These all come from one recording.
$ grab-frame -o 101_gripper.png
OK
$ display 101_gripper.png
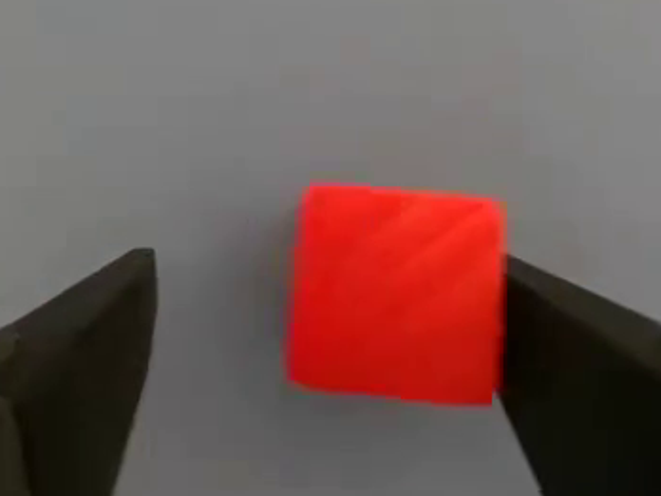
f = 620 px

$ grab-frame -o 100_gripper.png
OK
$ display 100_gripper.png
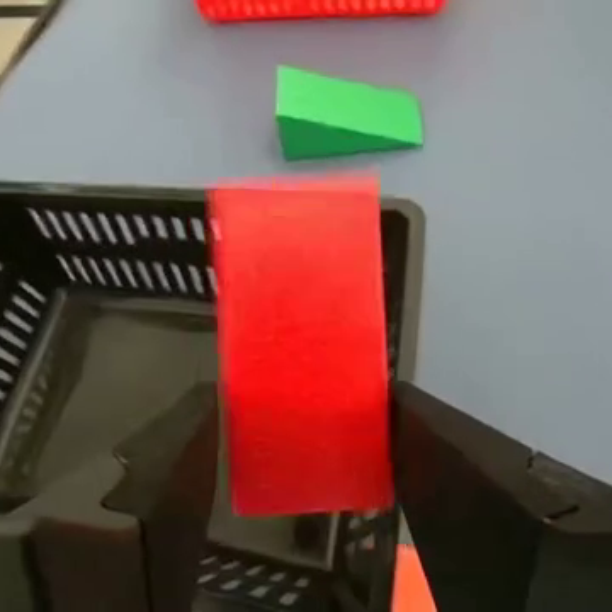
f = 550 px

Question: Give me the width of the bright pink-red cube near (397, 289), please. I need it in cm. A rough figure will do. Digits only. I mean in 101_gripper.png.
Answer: 3

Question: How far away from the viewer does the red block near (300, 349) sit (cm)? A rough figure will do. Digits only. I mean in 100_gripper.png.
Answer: 10

